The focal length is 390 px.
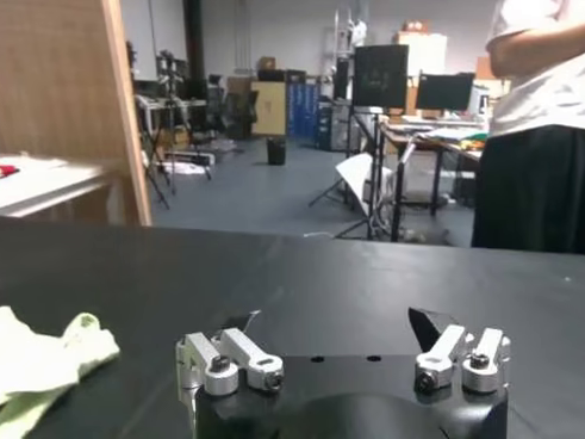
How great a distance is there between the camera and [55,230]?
0.67 m

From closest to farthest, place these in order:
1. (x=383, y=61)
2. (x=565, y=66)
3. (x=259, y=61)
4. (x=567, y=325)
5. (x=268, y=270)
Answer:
(x=567, y=325) < (x=268, y=270) < (x=565, y=66) < (x=383, y=61) < (x=259, y=61)

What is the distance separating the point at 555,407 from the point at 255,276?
34.6 centimetres

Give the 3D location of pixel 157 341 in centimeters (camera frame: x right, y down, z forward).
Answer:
(-13.0, 11.8, 38.6)

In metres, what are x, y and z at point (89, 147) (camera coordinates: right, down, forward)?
(-0.771, -0.275, 1.551)

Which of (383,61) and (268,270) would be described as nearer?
(268,270)

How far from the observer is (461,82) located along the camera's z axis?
143.21 inches

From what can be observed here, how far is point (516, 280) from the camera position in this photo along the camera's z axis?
48.8 centimetres

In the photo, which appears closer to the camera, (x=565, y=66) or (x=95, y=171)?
(x=565, y=66)

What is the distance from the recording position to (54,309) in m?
0.44

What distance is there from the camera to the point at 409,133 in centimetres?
241.9

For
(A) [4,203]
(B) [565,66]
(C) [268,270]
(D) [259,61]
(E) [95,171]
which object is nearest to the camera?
(C) [268,270]

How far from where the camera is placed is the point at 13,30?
138.9cm

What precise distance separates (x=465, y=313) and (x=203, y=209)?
3264mm

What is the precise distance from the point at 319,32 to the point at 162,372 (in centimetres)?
764.3

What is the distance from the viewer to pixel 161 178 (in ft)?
14.60

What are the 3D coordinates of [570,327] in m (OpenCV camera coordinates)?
(0.294, 0.114, 0.392)

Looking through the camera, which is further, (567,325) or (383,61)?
(383,61)

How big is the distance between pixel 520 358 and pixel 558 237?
1.809 ft

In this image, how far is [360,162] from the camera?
3.43 m

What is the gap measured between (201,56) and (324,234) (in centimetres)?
584.7

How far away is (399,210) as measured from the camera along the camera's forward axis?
2263 millimetres

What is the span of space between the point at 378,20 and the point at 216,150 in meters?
3.69
